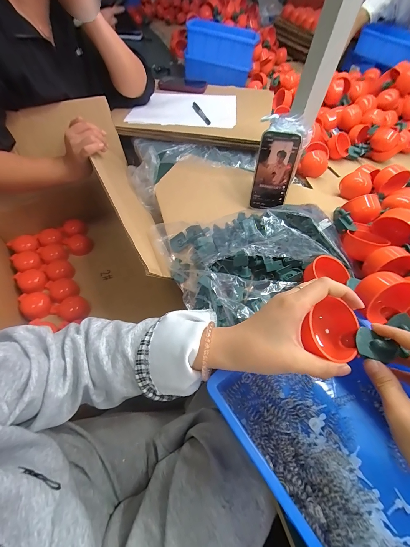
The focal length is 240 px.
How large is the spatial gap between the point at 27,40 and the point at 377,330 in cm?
83.1

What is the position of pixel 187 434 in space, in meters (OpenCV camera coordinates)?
(-0.028, 0.255, 0.378)

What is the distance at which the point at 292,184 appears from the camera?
1.931ft

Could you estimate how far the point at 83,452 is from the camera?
37.6cm

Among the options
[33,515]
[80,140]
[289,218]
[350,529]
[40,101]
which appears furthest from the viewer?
[40,101]

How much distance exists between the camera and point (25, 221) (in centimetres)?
65.6

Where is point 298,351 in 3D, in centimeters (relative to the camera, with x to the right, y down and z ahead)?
(8.5, 7.0, 21.5)

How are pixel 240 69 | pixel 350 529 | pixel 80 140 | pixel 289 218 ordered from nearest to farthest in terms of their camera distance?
pixel 350 529, pixel 289 218, pixel 80 140, pixel 240 69

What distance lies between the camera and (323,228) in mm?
424

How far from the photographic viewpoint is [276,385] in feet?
1.03

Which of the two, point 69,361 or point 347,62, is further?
point 347,62

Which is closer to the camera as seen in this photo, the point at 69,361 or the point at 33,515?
the point at 33,515

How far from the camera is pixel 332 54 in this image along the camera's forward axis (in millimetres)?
417

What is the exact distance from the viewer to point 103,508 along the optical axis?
1.088 ft

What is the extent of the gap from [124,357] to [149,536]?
0.23m

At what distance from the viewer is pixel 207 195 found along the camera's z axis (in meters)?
0.62

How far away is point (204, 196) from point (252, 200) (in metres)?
0.16

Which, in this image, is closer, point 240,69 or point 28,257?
point 28,257

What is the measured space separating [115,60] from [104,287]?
0.60 meters

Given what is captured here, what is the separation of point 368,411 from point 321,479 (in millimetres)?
109

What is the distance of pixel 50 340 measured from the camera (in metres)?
0.26

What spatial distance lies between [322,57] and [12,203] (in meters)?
0.75

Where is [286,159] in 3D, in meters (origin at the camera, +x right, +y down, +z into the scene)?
(0.158, -0.220, 0.462)
